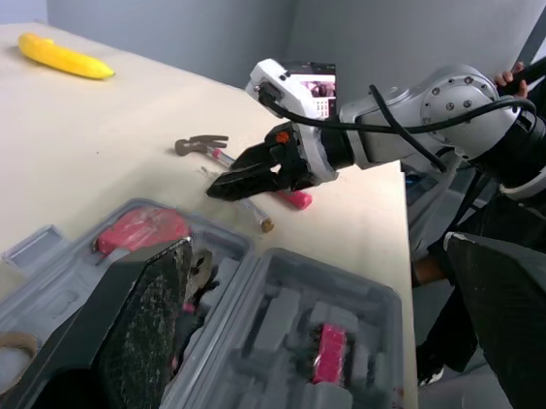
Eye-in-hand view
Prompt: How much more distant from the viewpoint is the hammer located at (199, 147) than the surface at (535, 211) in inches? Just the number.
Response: 6.2

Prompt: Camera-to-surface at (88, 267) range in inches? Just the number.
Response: 10.5

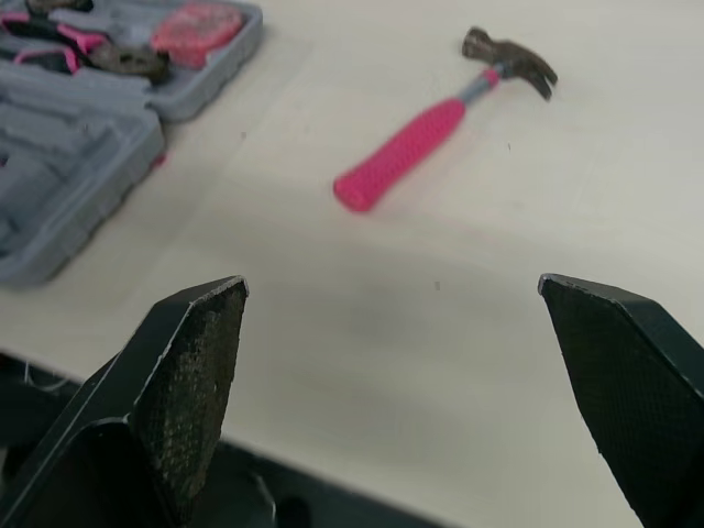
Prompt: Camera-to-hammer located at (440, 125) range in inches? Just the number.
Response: 9.7

